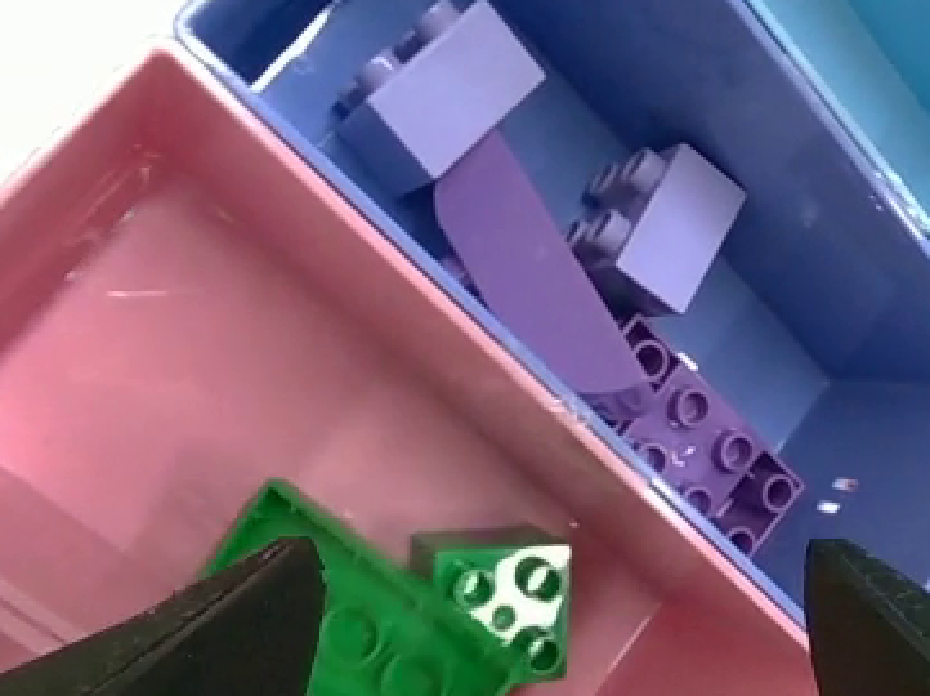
From the fingertips, the distance to the purple-blue bin @ (835,331) comes to 0.126m.
Aligning the TCP with the narrow pink bin @ (166,326) requires a shift to the left.
The lateral offset of the green brick @ (413,679) from the gripper fingertips is 0.031m left.
Only counting the approach direction, the green brick @ (413,679) is forward of the fingertip plane by 0.011m.
